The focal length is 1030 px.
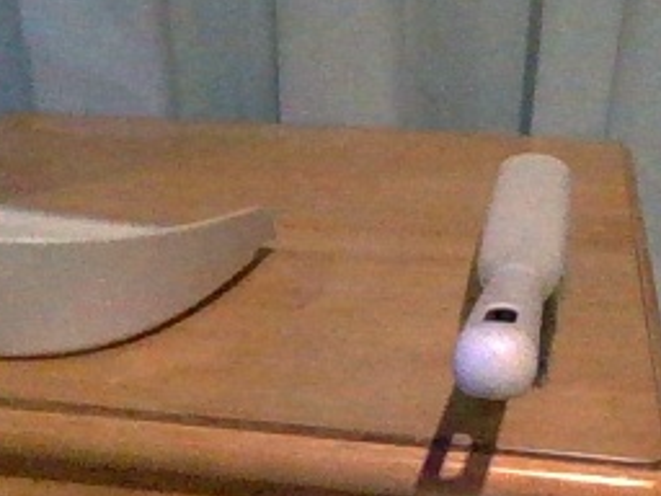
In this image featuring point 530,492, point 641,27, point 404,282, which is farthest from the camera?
point 641,27

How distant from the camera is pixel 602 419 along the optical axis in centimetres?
41.9

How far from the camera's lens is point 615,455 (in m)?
0.399

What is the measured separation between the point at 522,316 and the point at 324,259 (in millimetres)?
204

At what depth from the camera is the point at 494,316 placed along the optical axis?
14.08 inches

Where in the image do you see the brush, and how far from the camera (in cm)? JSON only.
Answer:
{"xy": [517, 269], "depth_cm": 41.1}

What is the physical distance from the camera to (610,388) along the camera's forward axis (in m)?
0.440

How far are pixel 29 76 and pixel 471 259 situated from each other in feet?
1.486

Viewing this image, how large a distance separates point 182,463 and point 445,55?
1.485 feet

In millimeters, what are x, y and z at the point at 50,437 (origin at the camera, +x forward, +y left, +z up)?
(430, 117, -80)

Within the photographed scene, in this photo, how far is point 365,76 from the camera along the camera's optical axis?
2.517 feet

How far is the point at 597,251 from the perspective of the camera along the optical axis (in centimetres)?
56.7

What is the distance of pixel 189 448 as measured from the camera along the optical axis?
0.418 meters

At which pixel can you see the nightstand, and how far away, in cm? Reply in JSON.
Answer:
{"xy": [324, 360], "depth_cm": 45.5}

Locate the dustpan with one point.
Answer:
(143, 269)

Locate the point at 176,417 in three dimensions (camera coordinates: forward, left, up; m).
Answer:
(0.425, 0.064, -0.071)

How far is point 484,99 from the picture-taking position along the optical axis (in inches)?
31.12

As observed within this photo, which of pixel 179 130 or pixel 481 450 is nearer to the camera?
pixel 481 450

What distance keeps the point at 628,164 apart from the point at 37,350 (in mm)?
406
